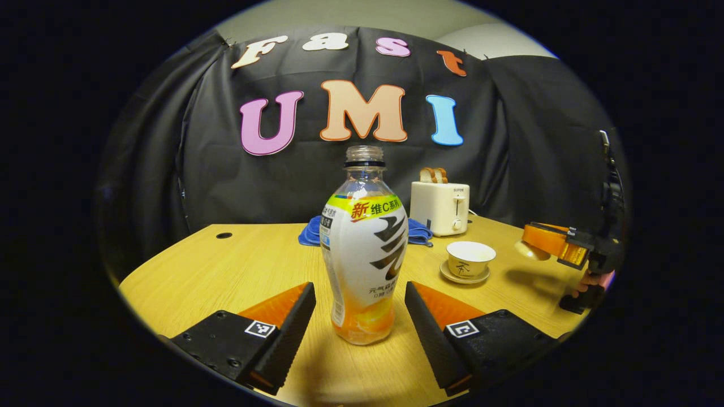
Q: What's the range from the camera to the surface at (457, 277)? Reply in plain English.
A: The range from the camera to the surface at (457, 277) is 25.5 cm.
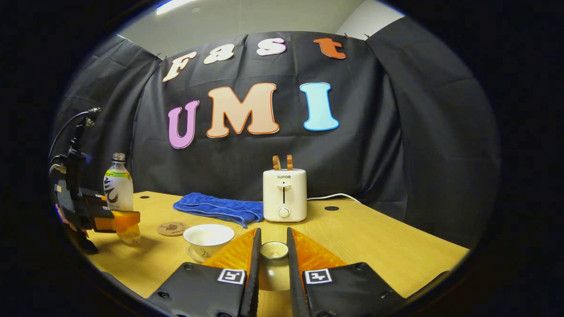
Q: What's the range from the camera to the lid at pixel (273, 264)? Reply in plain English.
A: The range from the camera to the lid at pixel (273, 264) is 9.4 cm.
